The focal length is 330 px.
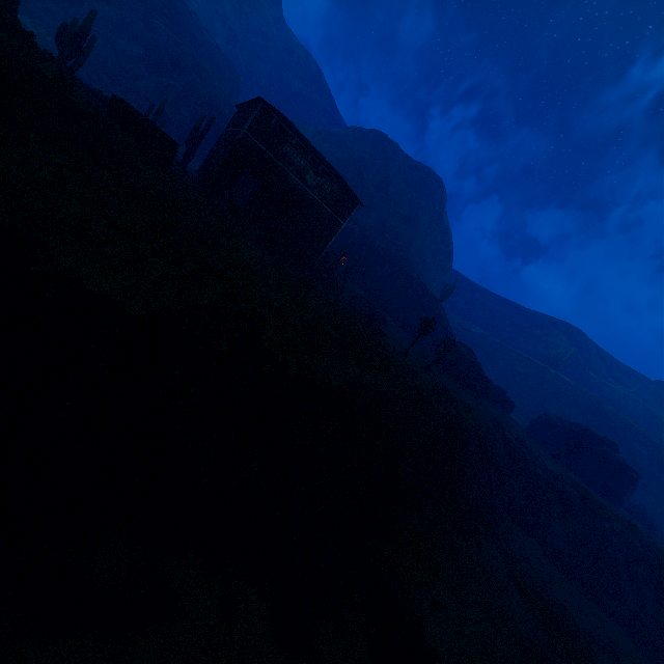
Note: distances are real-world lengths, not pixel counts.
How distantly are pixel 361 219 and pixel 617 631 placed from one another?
1986 inches

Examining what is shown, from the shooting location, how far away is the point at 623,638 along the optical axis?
20.5 meters

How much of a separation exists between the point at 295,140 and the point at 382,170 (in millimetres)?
41484

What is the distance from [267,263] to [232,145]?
8.59 m

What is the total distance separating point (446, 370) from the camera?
34.2m

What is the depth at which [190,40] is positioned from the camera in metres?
50.2

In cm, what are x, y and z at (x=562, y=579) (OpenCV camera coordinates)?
(1554, 1665, 2234)

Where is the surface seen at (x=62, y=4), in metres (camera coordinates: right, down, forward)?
(-30.66, -37.28, 37.81)

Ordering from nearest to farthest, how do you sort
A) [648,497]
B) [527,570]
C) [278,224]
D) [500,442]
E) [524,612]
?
[524,612] → [527,570] → [278,224] → [500,442] → [648,497]

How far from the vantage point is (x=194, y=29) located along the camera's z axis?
5159 centimetres

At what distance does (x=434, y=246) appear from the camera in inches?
2472

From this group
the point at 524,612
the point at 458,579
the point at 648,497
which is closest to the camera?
the point at 458,579

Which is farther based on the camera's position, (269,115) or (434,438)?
(269,115)

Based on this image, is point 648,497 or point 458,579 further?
point 648,497

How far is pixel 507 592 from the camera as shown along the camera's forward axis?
15.5 m

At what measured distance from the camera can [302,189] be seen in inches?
976

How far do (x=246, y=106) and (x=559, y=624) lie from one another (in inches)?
1417

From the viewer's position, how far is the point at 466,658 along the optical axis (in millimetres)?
10625

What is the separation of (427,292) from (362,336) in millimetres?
29583

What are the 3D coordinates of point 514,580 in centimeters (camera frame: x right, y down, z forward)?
(947, 1292, 1727)

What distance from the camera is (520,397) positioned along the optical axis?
194ft

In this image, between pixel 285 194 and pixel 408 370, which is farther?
pixel 285 194

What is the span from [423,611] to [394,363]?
36.9ft
